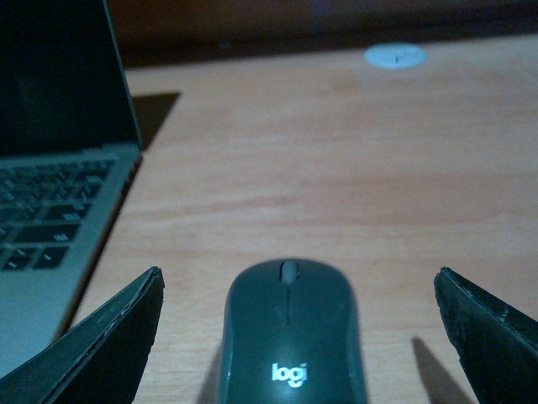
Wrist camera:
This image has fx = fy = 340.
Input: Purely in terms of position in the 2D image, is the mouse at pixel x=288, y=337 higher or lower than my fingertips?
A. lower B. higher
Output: A
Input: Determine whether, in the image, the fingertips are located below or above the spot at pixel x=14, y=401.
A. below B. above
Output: B
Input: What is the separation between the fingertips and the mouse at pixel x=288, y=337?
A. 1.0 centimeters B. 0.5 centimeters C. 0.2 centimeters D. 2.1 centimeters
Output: D
